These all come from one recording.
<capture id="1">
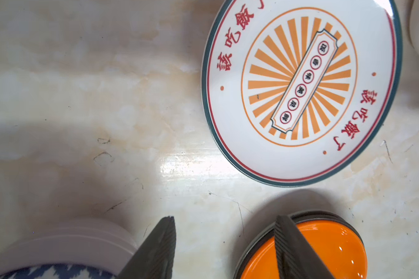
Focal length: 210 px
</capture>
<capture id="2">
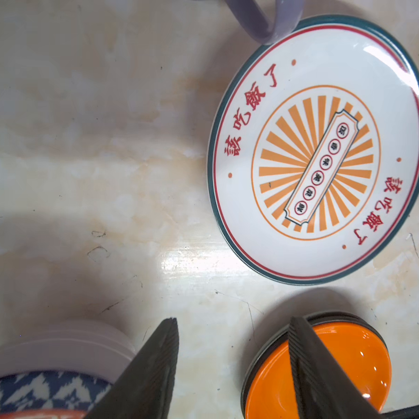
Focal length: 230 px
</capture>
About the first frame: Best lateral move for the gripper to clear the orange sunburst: left.
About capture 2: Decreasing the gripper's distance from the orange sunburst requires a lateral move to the right.
